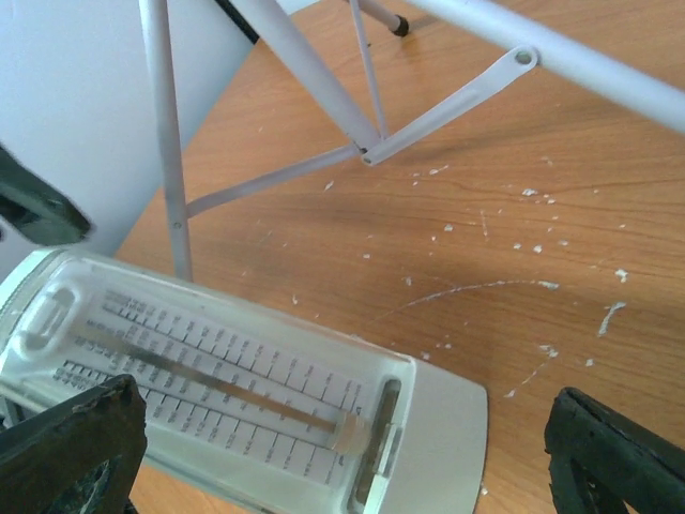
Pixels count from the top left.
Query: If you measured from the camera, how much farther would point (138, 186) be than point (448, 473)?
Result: roughly 22.6 inches
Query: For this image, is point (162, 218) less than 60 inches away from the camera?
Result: yes
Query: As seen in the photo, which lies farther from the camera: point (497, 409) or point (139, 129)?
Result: point (139, 129)
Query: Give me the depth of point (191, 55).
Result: roughly 31.4 inches
